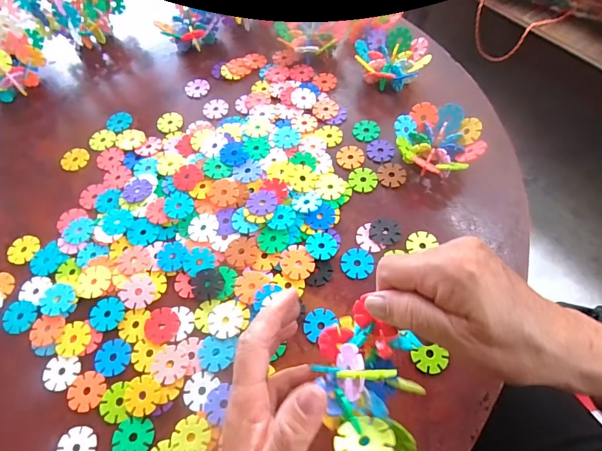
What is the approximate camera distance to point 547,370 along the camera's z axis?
18.1cm

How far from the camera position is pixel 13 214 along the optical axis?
1.415ft

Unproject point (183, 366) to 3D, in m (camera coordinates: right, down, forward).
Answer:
(-0.103, 0.124, 0.337)

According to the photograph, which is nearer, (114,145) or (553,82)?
(114,145)

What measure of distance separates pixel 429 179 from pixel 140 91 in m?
0.395

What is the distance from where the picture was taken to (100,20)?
51.5 cm

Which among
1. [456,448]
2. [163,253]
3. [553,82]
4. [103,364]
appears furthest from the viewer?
[553,82]

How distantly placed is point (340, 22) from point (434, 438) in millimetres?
483

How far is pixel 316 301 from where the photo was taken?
1.177 feet

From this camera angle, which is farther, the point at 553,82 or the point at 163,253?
the point at 553,82

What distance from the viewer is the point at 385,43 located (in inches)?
18.49

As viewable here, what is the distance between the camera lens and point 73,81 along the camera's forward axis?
21.25 inches

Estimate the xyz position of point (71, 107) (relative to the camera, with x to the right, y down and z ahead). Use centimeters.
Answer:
(-30.2, -15.6, 50.9)

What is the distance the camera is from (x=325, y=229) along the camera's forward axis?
1.277 ft

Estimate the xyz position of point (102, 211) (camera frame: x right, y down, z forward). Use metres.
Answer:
(-0.215, -0.015, 0.420)

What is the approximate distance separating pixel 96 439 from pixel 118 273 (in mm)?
144

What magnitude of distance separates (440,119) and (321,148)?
13.5 centimetres

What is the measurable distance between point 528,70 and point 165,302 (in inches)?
35.94

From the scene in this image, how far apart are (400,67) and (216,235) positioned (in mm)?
296

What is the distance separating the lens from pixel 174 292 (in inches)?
14.79

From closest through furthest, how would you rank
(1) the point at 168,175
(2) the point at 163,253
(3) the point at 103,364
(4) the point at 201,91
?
1. (3) the point at 103,364
2. (2) the point at 163,253
3. (1) the point at 168,175
4. (4) the point at 201,91

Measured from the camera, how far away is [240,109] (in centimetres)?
47.7

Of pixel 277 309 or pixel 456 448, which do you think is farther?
pixel 456 448
